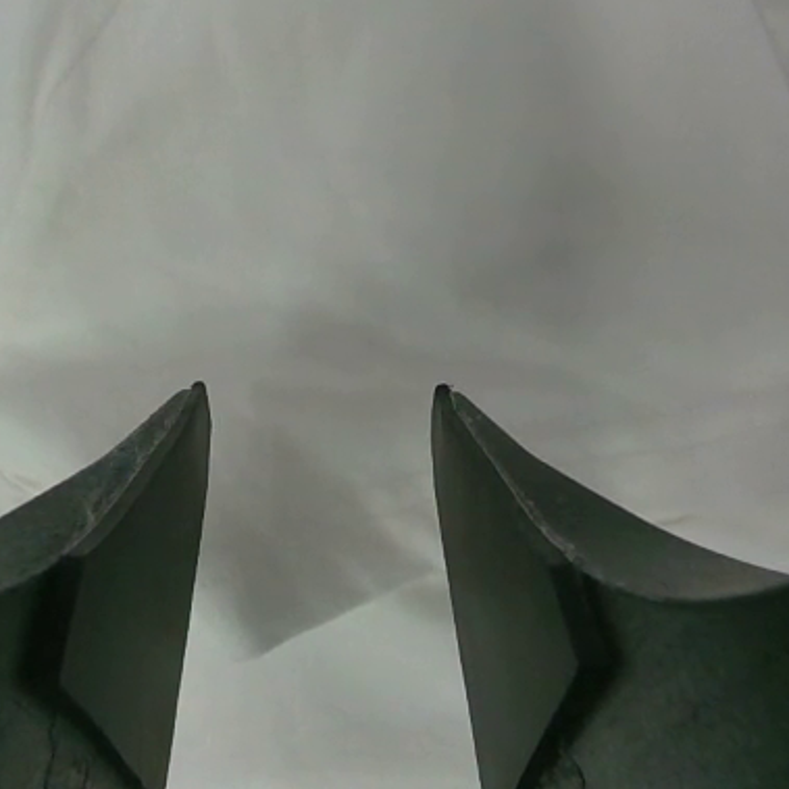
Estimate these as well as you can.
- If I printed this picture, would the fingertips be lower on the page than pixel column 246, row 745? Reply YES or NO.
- NO
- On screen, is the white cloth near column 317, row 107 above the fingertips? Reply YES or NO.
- YES
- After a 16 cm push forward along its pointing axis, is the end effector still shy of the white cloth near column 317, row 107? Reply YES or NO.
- NO
